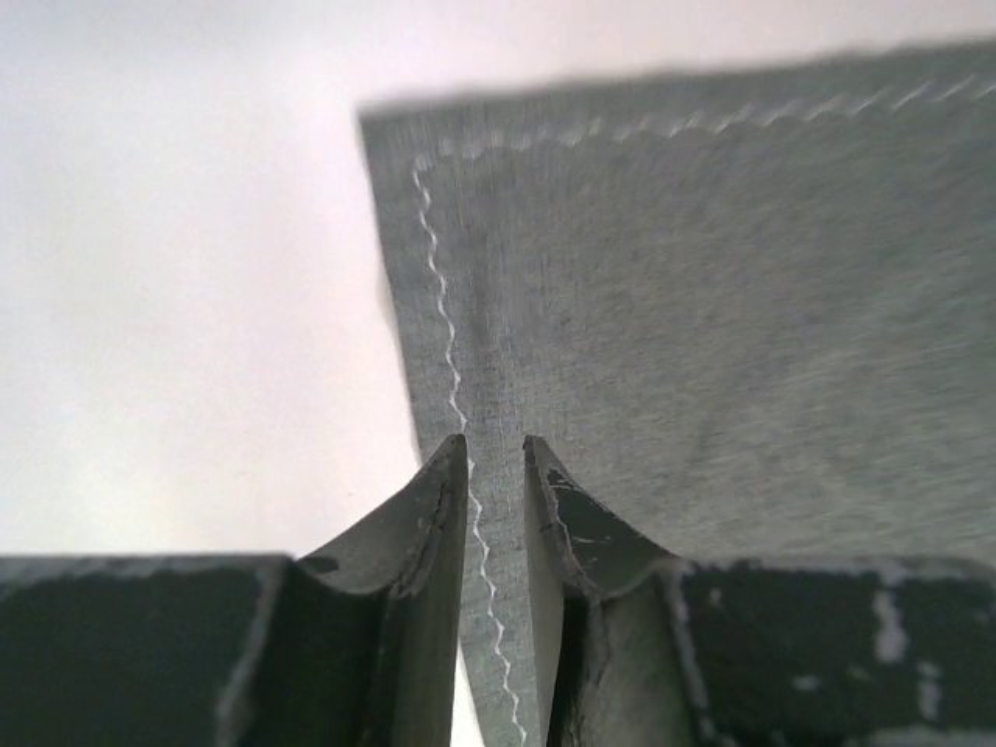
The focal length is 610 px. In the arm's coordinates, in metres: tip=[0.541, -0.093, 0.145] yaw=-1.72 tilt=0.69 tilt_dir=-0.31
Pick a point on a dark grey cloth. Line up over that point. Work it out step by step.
Dark grey cloth: pixel (718, 284)
Where the gripper would land: (459, 359)
Gap right in the image ≈ 0.124 m
Gap up in the image ≈ 0.032 m
Image right, in the arm's axes = (cos(yaw), sin(yaw)) = (cos(-1.72), sin(-1.72)) = (-0.149, -0.989)
Image up, in the arm's axes = (-sin(yaw), cos(yaw)) = (0.989, -0.149)
Move = gap right · image right + gap up · image up = 0.124 · (-0.149, -0.989) + 0.032 · (0.989, -0.149) = (0.013, -0.127) m
Target = tip + move = (0.541, -0.093) + (0.013, -0.127) = (0.554, -0.220) m
Distance to move = √(0.013² + (-0.127)²) = 0.128 m
Lined up before moving (within 0.02 m)? 0.128 ≥ 0.02, so no
